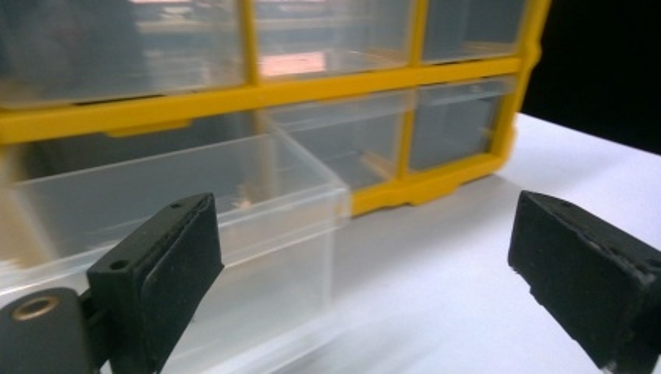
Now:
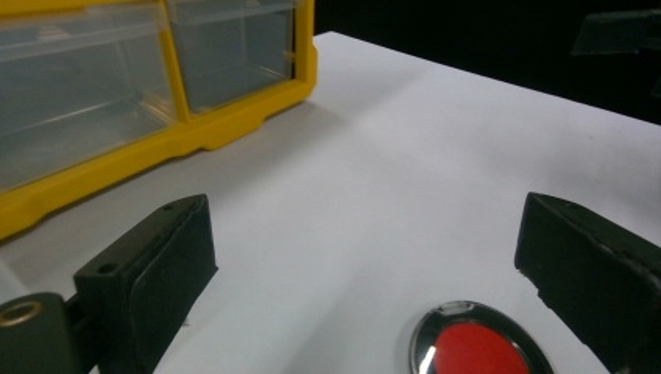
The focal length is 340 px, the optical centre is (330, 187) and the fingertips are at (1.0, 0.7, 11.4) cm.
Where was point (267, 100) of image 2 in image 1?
[465, 169]
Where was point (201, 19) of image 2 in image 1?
[439, 101]
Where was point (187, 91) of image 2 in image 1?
[411, 155]
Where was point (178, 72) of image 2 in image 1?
[408, 140]
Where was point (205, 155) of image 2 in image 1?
[407, 209]
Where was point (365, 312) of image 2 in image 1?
out of view
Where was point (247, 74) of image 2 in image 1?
[449, 146]
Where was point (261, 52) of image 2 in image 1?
[463, 130]
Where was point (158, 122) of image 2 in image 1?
[379, 177]
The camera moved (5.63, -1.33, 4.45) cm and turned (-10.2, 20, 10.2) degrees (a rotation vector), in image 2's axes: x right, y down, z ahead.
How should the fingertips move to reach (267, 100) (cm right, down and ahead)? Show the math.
Match in image 1: (465, 169)
Lens distortion: small
With the camera's turn undone = (465, 169) rotated by (10.2, -20, -10.2) degrees = (332, 98)
Parallax in x = 332 - 267 = 65 px
Pixels from centre = 332 - 330 = 2 px
Depth = (focal length * move right - pixels from centre * move ahead) / parallax = (340 * 5.63 - 2 * 4.45) / 65 = (1914.2 - 8.9) / 65 = 1905.3 / 65 = 29.3 cm
Right of the camera = (x - centre x) * depth / focal length = (267 - 330) * 29.3 / 340 = -5.4 cm
Down from the camera = (y - centre y) * depth / focal length = (100 - 187) * 29.3 / 340 = -7.5 cm
From the fingertips = (right, down, depth) - fingertips = (-5.4, -7.5, 29.3) - (1.0, 0.7, 11.4) = (-6.4, -8.2, 17.9) cm
Between the fingers? no
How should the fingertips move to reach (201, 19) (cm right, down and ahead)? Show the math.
Match in image 1: (439, 101)
Lens distortion: small
With the camera's turn undone = (439, 101) rotated by (10.2, -20, -10.2) degrees = (297, 30)
Parallax in x = 297 - 201 = 96 px
Pixels from centre = 297 - 330 = -33 px
Depth = (focal length * move right - pixels from centre * move ahead) / parallax = (340 * 5.63 - (-33) * 4.45) / 96 = (1914.2 - (-146.85)) / 96 = 2061.05 / 96 = 21.5 cm
Right of the camera ~ -8.3 cm
Down from the camera ~ -10.7 cm
From the fingertips = (right, down, depth) - fingertips = (-8.3, -10.7, 21.5) - (1.0, 0.7, 11.4) = (-9.3, -11.4, 10.1) cm
Between the fingers? no
